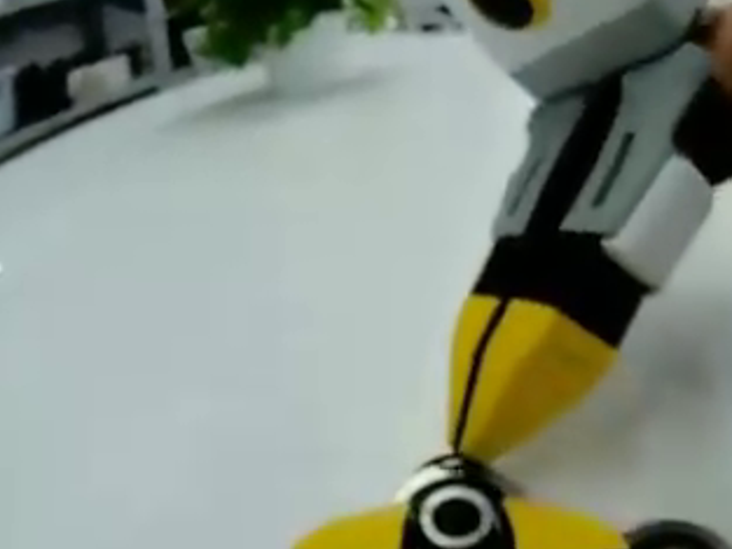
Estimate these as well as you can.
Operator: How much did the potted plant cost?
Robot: I can't tell its price from the photo.
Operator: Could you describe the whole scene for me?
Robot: A yellow, black, grey and white object stands out on the right side of a smooth white surface, with more yellow and black parts at the bottom edge. Behind it is a green leafy plant in a pale pot, and some blurry shelving shows in the upper left corner.
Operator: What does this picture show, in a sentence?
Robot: It shows a blurry close view of a yellow, black, grey and white object over a white surface, with a green plant in the background.
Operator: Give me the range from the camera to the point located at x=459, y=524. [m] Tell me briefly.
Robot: The point located at x=459, y=524 sits 0.117 m from the camera.
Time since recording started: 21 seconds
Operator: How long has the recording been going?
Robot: 21 seconds.
